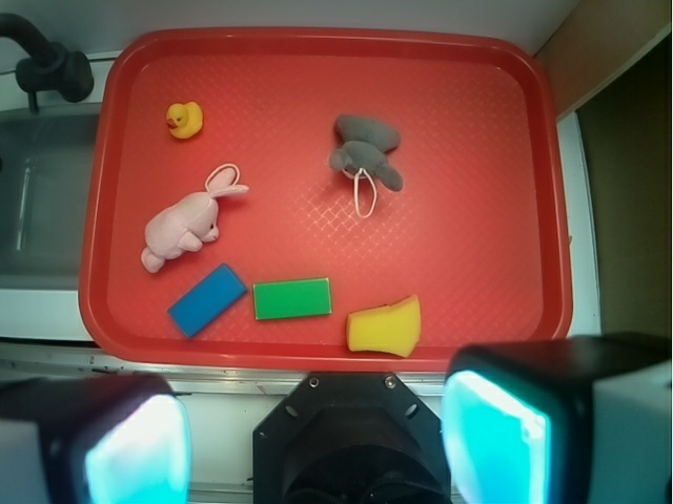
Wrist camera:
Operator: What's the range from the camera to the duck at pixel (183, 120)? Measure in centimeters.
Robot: That's 30.1 cm.
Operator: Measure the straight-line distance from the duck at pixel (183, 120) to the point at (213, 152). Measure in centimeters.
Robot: Roughly 3.8 cm.
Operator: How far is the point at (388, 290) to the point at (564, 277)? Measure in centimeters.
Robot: Roughly 15.3 cm in a straight line.
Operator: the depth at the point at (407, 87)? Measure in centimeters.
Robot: Somewhere near 31.8 cm.
